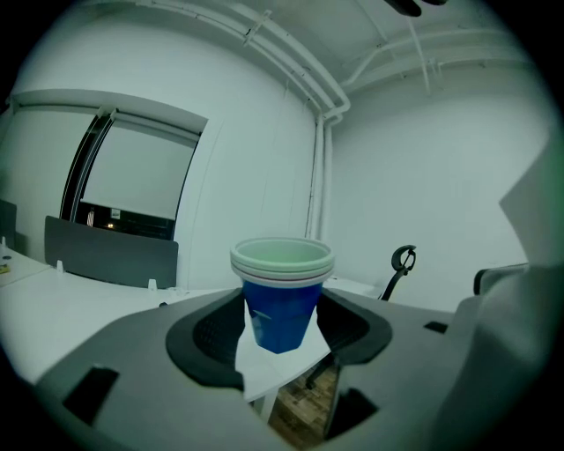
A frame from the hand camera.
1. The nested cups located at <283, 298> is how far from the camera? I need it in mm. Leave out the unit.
70
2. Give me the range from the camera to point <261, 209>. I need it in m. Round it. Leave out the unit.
0.95
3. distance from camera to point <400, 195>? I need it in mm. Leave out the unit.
1009
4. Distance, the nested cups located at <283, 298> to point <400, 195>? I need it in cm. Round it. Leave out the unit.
149
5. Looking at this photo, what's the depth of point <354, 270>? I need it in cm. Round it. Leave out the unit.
120
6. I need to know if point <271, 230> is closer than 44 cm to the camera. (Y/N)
N
